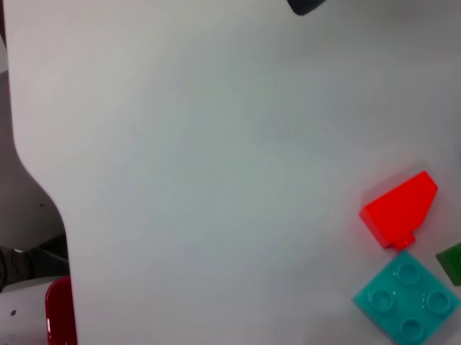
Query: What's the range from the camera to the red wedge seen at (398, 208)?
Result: Depth: 18.3 cm.
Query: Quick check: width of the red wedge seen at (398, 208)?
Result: It measures about 1.8 cm.
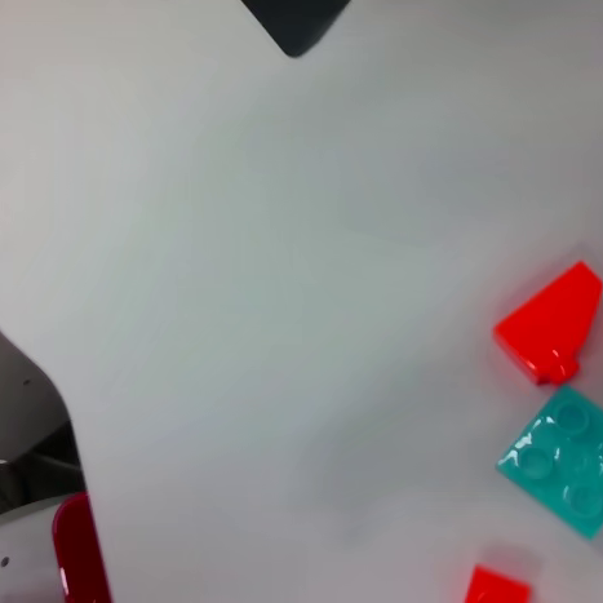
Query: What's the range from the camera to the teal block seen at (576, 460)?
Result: Depth: 21.2 cm.
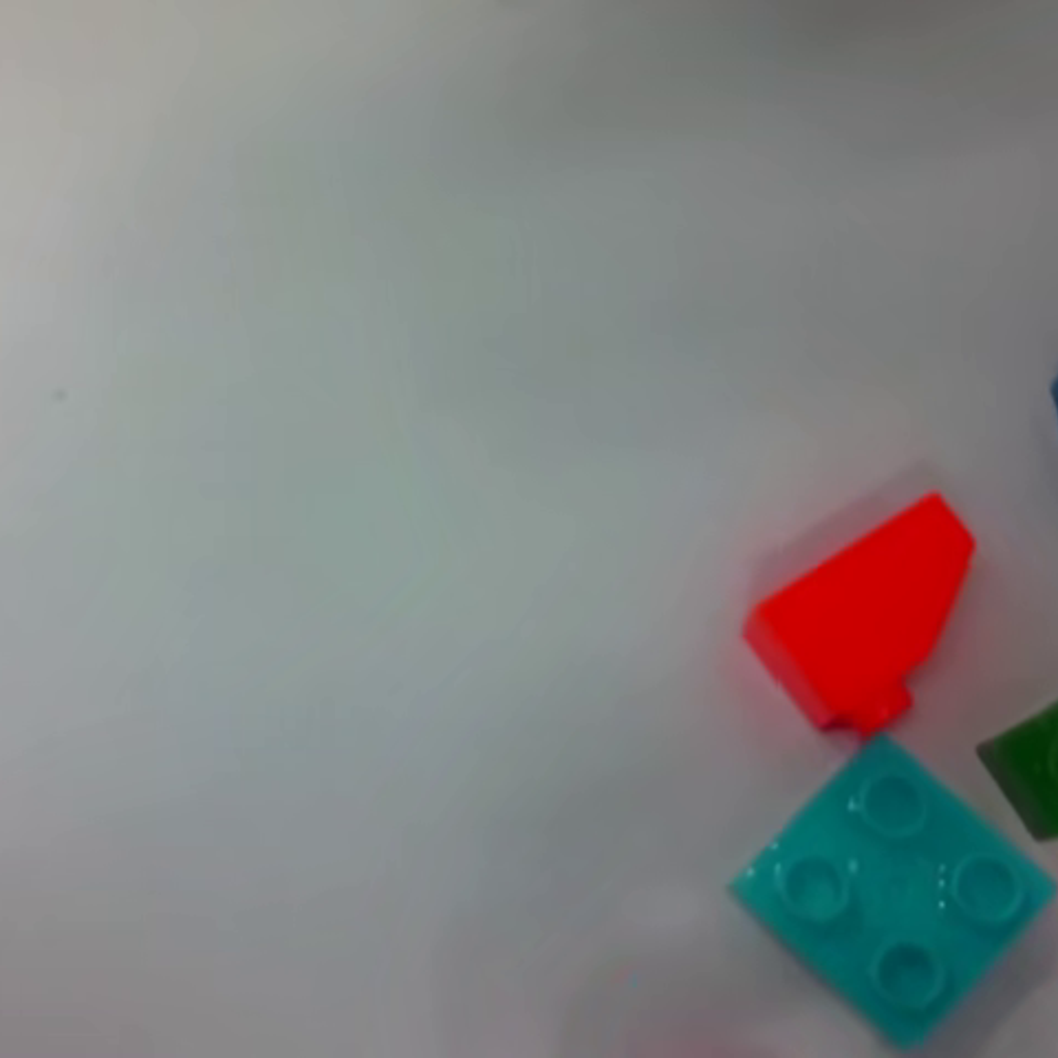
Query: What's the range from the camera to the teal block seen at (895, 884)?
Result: Depth: 18.2 cm.
